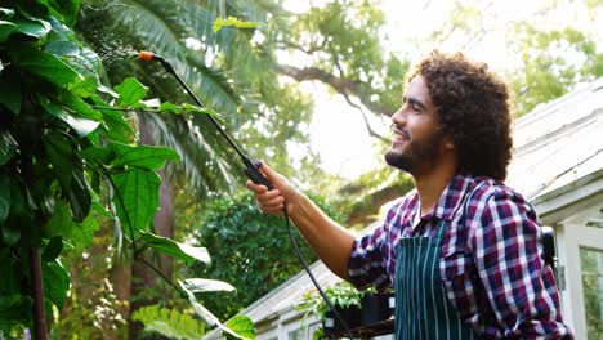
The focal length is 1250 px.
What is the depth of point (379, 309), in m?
3.996
